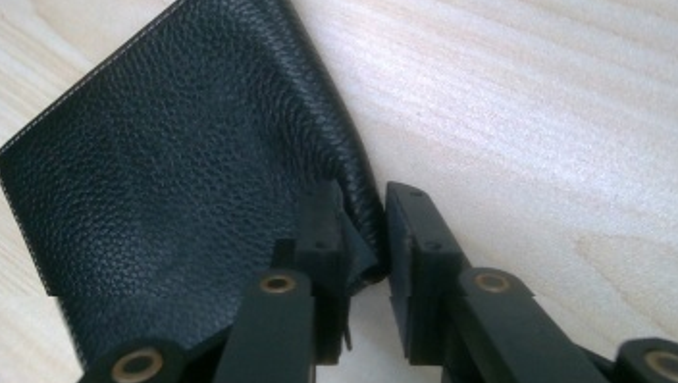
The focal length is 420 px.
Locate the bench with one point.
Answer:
[542, 102]

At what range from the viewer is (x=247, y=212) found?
0.11 m

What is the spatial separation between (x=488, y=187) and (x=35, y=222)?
14.6 centimetres

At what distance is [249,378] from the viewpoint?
0.05 meters

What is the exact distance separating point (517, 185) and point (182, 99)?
0.320ft

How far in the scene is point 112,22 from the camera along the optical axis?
0.486ft

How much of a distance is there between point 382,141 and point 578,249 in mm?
60

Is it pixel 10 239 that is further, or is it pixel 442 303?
pixel 10 239

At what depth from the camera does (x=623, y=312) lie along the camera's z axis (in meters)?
0.11

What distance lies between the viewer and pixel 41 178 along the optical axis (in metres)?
0.14

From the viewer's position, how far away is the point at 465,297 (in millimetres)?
69

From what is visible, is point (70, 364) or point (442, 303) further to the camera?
point (70, 364)

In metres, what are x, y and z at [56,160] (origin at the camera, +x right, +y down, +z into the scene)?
(-0.093, -0.010, 0.133)

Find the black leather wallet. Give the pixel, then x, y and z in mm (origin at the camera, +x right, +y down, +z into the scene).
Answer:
[176, 170], at (-47, -6, 120)

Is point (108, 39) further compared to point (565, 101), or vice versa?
point (108, 39)

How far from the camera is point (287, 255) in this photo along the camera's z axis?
0.09 meters

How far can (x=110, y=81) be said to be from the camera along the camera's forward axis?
0.13 meters

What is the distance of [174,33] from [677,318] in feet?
0.51

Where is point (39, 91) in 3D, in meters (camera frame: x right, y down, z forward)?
(-0.115, -0.038, 0.154)
